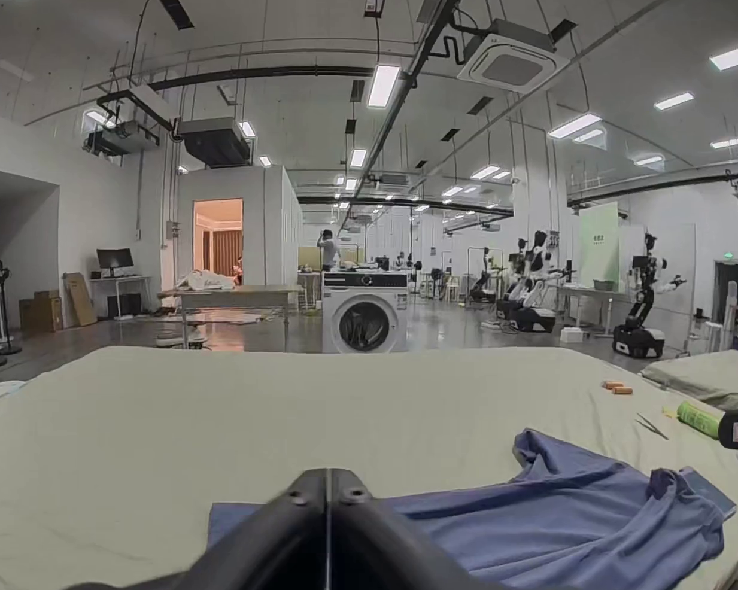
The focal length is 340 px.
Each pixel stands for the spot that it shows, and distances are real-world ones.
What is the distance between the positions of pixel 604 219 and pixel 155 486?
6343mm

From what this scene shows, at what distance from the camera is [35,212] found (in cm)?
361.1

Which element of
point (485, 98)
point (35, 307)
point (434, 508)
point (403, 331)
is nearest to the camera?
point (434, 508)

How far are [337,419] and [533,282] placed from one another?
5.25 metres

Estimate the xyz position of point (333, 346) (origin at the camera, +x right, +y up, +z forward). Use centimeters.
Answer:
(-24.2, -35.4, 232.4)

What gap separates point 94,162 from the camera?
450.5 cm

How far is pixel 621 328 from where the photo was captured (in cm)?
367.4

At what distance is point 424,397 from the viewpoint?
2.701 feet

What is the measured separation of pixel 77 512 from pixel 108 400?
0.44 meters

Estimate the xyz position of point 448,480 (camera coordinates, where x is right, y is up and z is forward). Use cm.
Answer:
(13.2, -28.5, 47.0)

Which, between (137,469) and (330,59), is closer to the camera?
(137,469)

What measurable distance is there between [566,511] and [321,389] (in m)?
0.64

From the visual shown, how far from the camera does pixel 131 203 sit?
5.69 m

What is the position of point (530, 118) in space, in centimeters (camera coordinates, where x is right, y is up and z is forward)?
(388.3, 419.9, 688.5)

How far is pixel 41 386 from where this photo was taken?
0.61 m

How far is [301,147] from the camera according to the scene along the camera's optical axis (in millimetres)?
9136

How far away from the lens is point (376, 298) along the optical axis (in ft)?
7.65

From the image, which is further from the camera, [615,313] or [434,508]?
[615,313]

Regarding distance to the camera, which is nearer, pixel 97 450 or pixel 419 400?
pixel 97 450

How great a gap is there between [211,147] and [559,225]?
7.53 m

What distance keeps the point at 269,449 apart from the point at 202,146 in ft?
21.52

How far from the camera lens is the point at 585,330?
16.834ft

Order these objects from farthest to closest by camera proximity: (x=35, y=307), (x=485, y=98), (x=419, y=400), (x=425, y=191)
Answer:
(x=425, y=191)
(x=485, y=98)
(x=35, y=307)
(x=419, y=400)
